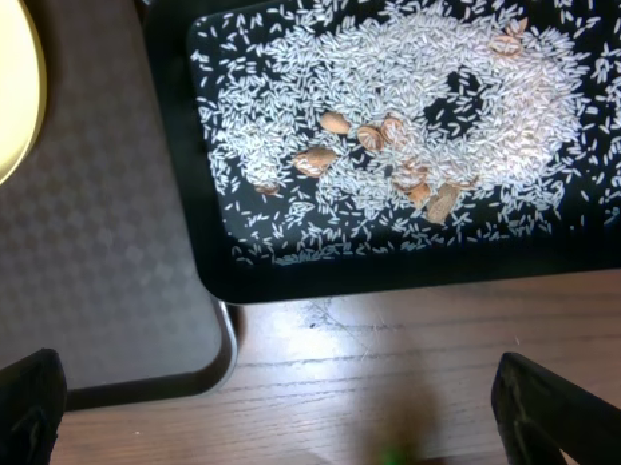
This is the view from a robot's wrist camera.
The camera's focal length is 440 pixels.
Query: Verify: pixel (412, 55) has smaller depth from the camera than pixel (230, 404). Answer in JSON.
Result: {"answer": true}
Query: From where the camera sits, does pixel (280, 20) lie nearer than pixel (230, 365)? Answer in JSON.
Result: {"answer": true}
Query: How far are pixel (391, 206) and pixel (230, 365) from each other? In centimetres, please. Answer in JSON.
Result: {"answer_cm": 16.3}
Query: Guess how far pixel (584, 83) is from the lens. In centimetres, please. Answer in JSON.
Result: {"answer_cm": 25.6}
